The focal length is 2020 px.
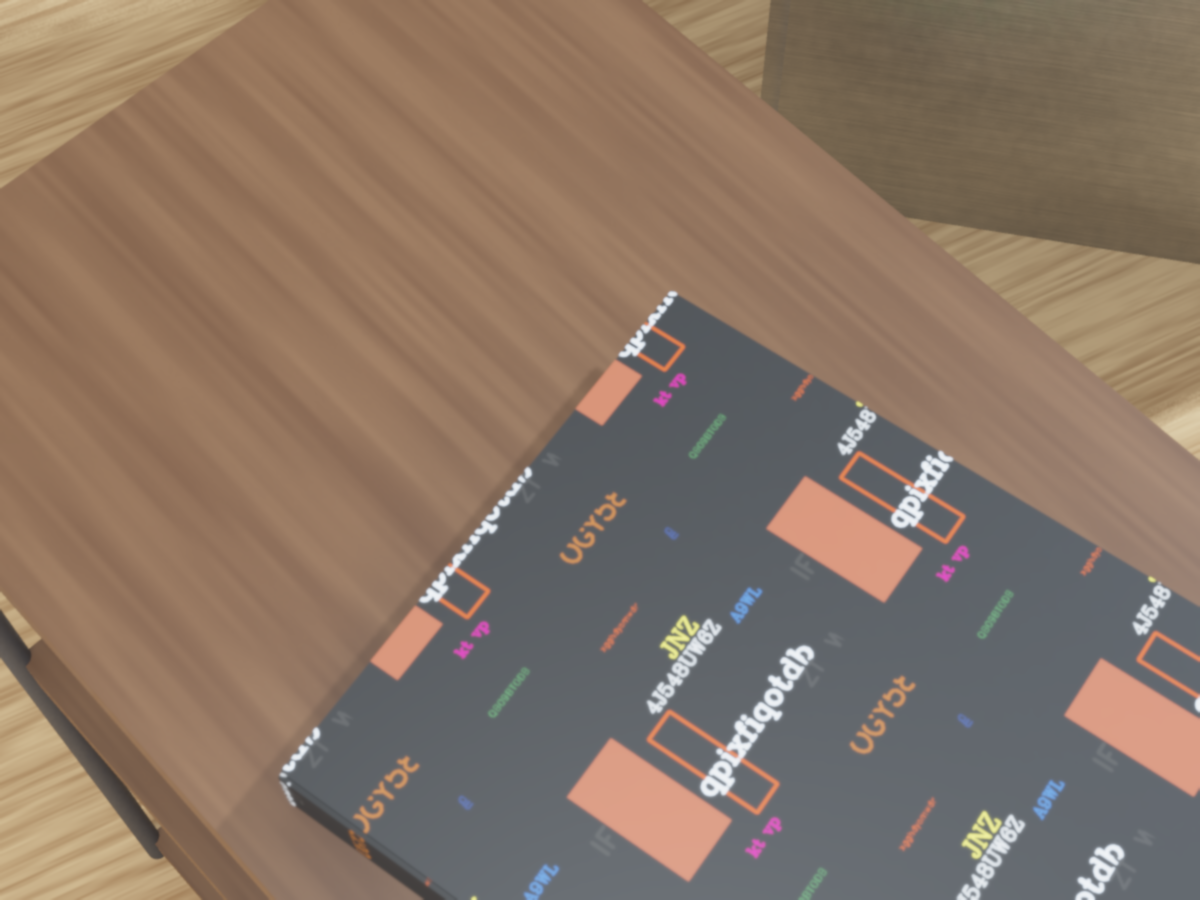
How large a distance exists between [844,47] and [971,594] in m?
0.470

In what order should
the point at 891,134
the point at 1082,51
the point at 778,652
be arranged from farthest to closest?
1. the point at 891,134
2. the point at 1082,51
3. the point at 778,652

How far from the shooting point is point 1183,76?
788 mm

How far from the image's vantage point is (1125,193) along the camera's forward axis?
86.1cm

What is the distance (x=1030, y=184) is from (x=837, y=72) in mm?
105

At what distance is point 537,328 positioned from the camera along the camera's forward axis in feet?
1.411

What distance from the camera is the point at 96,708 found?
589mm

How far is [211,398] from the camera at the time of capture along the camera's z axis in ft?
1.387

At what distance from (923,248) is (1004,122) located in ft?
1.372

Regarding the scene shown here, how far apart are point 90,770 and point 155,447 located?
294mm

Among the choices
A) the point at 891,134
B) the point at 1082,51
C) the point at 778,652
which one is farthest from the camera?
the point at 891,134

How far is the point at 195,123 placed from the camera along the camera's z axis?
1.493 feet

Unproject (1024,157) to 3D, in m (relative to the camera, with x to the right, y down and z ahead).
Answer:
(0.180, -0.124, 0.853)

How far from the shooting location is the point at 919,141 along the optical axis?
85.7cm

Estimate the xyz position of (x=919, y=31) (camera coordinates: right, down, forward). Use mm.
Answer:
(126, -165, 795)

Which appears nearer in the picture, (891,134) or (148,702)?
(148,702)

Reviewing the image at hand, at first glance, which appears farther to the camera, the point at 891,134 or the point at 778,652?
the point at 891,134

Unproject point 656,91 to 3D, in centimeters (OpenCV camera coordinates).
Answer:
(1.3, -8.1, 45.8)

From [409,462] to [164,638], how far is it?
61mm

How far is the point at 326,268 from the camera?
437mm

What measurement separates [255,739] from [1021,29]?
0.506 m

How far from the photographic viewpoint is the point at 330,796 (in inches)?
14.42

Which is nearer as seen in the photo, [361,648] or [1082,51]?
[361,648]
